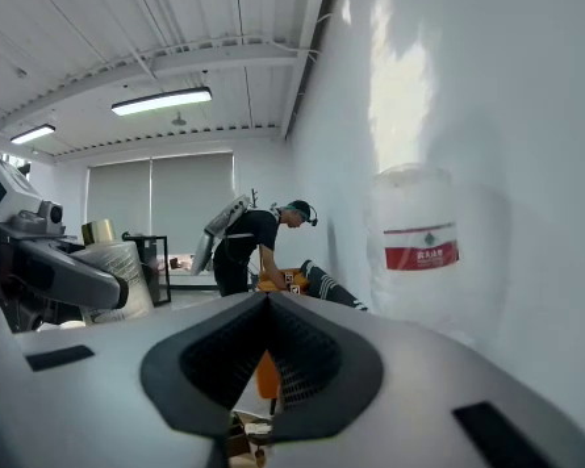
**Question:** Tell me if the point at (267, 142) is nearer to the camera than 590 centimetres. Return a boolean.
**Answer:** true

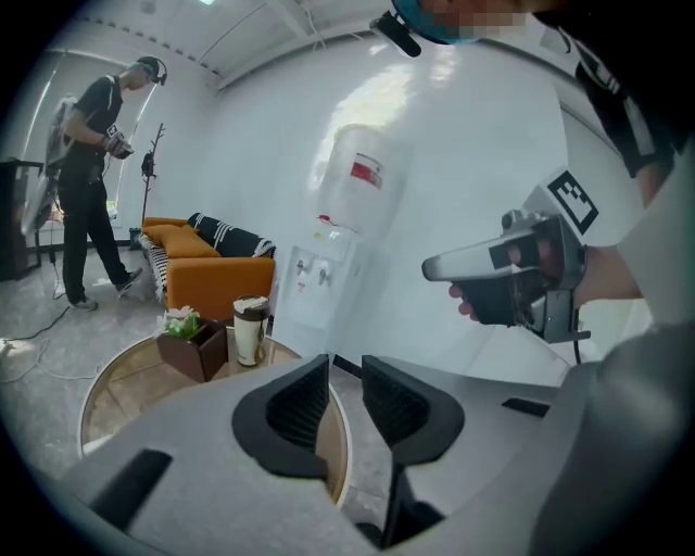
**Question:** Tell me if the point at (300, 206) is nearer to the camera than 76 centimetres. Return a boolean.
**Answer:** false

